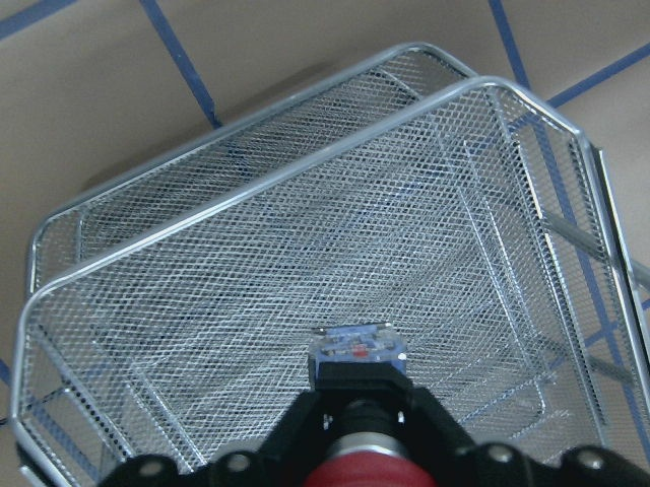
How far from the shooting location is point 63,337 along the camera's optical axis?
22.9cm

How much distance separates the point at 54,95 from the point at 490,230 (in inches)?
12.56

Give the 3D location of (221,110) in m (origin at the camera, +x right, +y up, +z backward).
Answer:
(-0.080, 0.096, -0.345)

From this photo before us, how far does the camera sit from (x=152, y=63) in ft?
1.075

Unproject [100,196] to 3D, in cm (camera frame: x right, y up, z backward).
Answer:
(-12.5, 2.4, -25.4)

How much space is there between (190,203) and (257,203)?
0.472ft

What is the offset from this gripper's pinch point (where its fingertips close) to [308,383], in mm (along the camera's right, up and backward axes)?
(-28, -49, -197)

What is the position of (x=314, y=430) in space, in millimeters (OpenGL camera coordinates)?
(-4, -51, -126)

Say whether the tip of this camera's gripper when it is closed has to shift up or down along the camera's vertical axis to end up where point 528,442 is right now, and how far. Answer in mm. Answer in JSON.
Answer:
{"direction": "down", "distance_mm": 112}

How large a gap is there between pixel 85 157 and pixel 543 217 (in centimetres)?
30.5

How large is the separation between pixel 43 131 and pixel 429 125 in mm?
265

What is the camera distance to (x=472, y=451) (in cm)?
11.0

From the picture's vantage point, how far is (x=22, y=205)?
332mm

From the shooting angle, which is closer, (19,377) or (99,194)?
(19,377)

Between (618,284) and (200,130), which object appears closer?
(618,284)

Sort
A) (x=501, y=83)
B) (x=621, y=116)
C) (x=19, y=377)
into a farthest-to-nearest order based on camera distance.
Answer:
(x=621, y=116)
(x=501, y=83)
(x=19, y=377)

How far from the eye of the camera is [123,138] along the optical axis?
0.335 metres

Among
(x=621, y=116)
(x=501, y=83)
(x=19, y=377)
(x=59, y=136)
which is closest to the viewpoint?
(x=19, y=377)

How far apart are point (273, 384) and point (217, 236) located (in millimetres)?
159

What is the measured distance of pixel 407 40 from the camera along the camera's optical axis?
360mm

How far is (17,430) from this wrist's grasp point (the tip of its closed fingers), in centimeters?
13.3

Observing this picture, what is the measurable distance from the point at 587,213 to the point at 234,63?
0.252m

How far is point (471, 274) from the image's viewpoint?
1.182 ft

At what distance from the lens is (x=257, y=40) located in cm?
33.8

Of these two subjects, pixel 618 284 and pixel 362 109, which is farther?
pixel 362 109

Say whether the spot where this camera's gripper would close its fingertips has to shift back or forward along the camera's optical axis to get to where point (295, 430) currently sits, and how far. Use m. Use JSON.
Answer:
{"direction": "back", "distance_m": 0.037}

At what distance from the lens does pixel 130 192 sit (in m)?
0.336
